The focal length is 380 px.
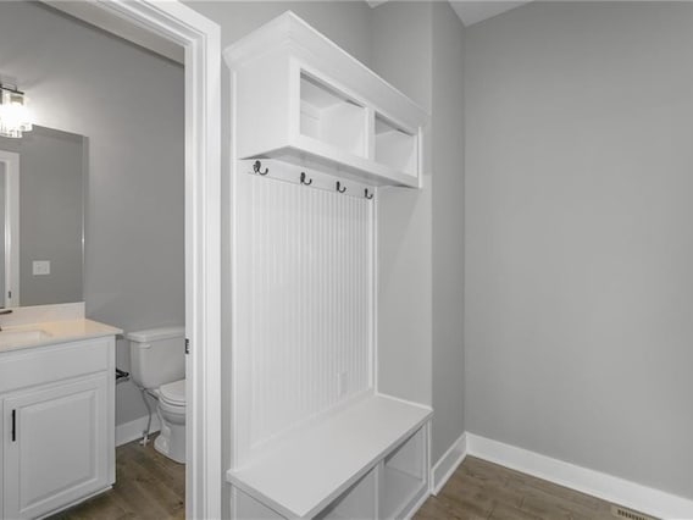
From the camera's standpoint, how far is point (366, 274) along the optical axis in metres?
2.27

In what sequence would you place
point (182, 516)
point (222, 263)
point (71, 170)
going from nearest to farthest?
point (222, 263), point (182, 516), point (71, 170)

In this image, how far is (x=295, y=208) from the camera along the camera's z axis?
1.77m

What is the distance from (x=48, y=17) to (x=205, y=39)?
162cm

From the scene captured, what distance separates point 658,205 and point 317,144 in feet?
5.84

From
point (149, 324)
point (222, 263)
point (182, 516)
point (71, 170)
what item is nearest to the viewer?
point (222, 263)

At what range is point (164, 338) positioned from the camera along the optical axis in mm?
2622

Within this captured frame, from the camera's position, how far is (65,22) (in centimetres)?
227

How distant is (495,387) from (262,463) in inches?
62.4

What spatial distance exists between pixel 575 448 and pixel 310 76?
2386mm

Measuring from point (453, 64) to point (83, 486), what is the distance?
3.15 m

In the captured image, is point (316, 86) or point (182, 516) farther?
point (182, 516)

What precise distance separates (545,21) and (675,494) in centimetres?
262

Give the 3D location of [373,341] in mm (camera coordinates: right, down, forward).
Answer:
(161, 487, 2305)

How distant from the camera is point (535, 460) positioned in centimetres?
232

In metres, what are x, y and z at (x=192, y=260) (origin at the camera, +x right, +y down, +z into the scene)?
(-0.58, 0.00, 1.40)

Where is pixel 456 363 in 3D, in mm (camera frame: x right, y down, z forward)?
(691, 650, 2446)

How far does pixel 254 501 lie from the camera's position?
147 cm

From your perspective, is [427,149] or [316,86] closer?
[316,86]

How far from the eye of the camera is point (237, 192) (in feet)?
4.87

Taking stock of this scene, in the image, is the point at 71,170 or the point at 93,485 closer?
the point at 93,485

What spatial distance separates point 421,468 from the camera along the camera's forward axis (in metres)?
2.08

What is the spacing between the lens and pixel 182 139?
2971 mm
